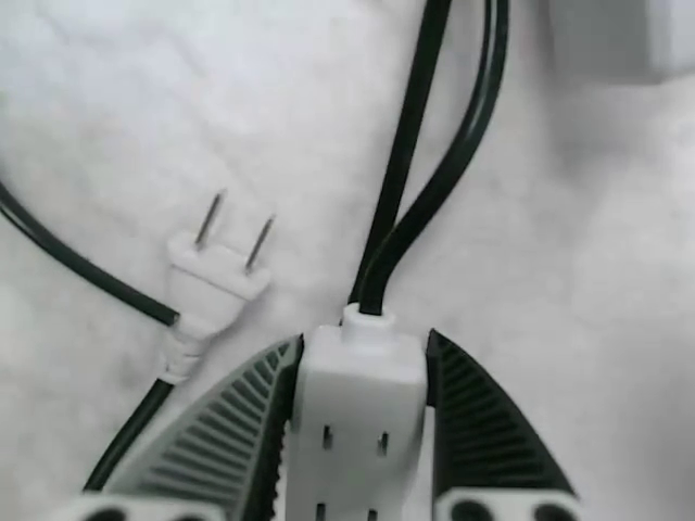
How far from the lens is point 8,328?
139mm

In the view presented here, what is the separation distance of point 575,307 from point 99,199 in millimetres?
126

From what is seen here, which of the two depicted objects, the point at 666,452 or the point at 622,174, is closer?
the point at 622,174

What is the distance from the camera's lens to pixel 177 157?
12.2 cm

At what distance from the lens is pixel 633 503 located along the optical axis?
14.5 cm

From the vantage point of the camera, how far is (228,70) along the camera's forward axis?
4.52 inches

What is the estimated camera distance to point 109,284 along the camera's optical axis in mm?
127

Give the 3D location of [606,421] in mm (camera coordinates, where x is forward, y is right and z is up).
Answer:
(137, 72, -45)

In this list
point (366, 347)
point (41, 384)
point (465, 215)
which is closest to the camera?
point (366, 347)

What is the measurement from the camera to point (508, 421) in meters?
0.085

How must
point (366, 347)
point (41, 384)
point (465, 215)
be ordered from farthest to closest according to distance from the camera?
point (41, 384)
point (465, 215)
point (366, 347)

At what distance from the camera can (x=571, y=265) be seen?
0.125m

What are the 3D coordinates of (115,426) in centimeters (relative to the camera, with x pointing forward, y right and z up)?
(14.6, -6.9, -4.9)

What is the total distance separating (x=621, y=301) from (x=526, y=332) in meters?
0.025

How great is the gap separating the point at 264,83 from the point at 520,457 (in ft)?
0.310

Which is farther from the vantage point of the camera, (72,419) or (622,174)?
(72,419)

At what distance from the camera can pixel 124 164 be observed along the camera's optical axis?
0.123 m

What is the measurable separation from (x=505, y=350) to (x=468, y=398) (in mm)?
47

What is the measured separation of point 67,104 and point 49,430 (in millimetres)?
96

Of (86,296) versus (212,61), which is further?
(86,296)

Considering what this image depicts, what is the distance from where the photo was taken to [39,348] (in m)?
0.140

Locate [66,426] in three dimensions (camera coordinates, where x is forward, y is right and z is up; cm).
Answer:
(14.7, -8.4, -4.9)

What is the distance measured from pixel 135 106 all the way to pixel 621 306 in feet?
0.433
